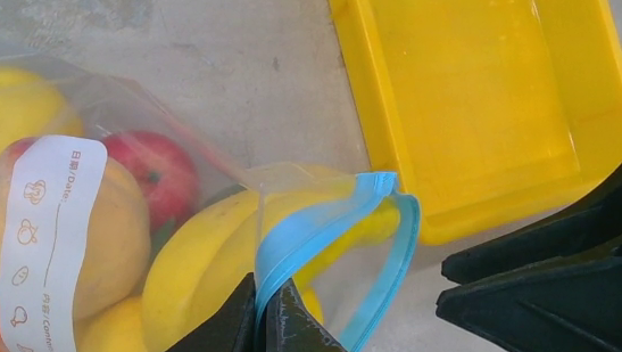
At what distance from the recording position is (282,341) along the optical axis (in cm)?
8.8

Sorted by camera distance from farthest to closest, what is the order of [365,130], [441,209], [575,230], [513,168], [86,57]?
[513,168] → [441,209] → [365,130] → [86,57] → [575,230]

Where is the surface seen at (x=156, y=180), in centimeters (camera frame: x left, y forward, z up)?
(8.5, 26.4, -0.3)

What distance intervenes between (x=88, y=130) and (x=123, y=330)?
148mm

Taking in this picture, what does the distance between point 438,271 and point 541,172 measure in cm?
14.7

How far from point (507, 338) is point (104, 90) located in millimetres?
284

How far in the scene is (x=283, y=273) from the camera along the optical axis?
0.410 feet

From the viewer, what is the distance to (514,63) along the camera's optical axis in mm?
465

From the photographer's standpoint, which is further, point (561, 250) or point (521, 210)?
point (521, 210)

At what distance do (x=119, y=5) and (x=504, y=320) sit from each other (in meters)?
0.315

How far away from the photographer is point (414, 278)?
0.394 meters

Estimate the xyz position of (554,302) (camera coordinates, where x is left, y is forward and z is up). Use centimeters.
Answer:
(-10.4, 20.9, -5.4)

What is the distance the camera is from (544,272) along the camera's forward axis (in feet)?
0.682

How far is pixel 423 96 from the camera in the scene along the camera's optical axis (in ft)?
1.387

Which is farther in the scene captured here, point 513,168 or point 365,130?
point 513,168

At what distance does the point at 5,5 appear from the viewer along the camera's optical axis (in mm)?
316

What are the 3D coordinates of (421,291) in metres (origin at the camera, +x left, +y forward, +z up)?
(-0.089, 0.394, -0.093)

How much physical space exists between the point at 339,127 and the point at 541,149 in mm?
206

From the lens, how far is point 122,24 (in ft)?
1.123

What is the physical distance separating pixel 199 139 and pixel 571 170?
0.349m

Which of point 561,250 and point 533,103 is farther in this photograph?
point 533,103

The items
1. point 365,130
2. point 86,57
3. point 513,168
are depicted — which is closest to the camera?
point 86,57

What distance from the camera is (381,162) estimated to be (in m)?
0.363
